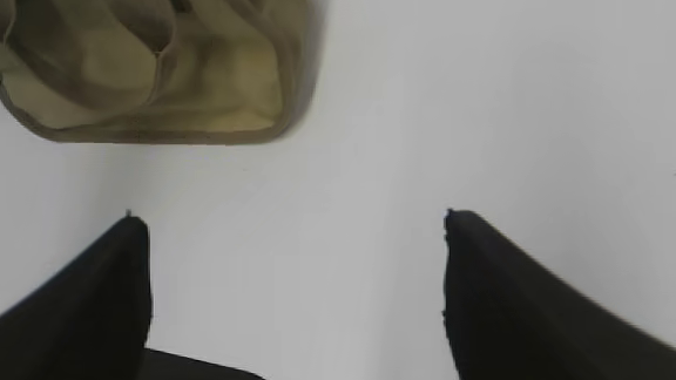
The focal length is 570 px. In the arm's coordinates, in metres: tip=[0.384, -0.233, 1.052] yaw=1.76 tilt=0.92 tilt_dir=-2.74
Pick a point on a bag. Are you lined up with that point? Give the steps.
Bag: at (136, 33)
Where the gripper would land if lowered vertically: (407, 374)
Gap right in the image ≈ -0.137 m
Gap up in the image ≈ 0.191 m
Image right, in the arm's axes = (cos(yaw), sin(yaw)) = (cos(1.76), sin(1.76)) = (-0.188, 0.982)
Image up, in the arm's axes = (-sin(yaw), cos(yaw)) = (-0.982, -0.188)
Move = gap right × image right + gap up × image up = -0.137 × (-0.188, 0.982) + 0.191 × (-0.982, -0.188) = (-0.162, -0.170) m
Target = tip + move = (0.384, -0.233) + (-0.162, -0.170) = (0.222, -0.403) m
Length of the move = √((-0.162)² + (-0.170)²) = 0.235 m
Lined up (within 0.02 m)? 0.235 ≥ 0.02, so no
